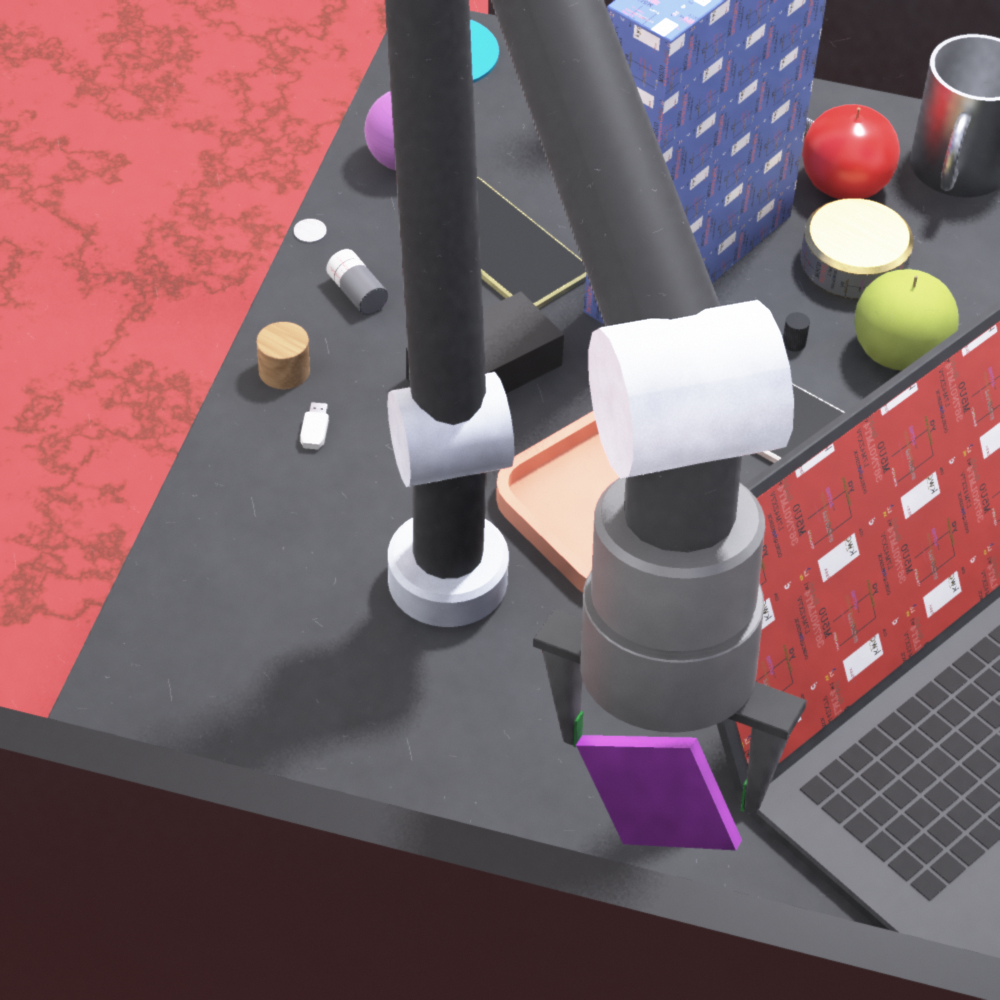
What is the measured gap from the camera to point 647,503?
1.004m

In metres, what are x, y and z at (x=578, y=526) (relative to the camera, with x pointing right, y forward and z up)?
(0.056, 1.687, -0.019)

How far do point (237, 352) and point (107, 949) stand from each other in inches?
29.78

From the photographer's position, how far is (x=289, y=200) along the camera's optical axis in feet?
9.902

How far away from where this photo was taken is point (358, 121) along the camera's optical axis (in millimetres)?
1968

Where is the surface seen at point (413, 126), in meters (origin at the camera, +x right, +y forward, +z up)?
(-0.050, 1.377, 0.217)

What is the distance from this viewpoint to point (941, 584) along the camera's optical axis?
160.0 cm

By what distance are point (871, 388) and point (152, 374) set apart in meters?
1.242

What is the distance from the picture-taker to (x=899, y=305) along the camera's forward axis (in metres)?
1.750

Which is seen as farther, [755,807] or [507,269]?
[507,269]

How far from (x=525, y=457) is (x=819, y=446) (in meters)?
0.283

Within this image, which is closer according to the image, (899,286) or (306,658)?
(306,658)

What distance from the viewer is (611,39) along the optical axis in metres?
1.059

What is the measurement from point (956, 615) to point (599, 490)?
0.888 ft

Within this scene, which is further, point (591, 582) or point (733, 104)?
point (733, 104)

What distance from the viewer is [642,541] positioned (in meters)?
1.019

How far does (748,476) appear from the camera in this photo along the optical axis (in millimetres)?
1726
